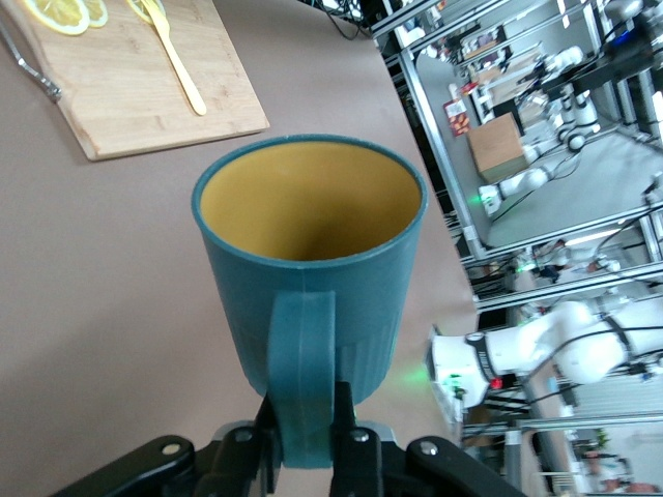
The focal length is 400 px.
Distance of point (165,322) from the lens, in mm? 421mm.
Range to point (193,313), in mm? 456mm.
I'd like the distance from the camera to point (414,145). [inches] 62.7in.
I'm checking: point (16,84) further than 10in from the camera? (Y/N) Y.
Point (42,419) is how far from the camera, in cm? 30.7cm.
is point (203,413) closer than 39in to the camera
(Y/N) Y.
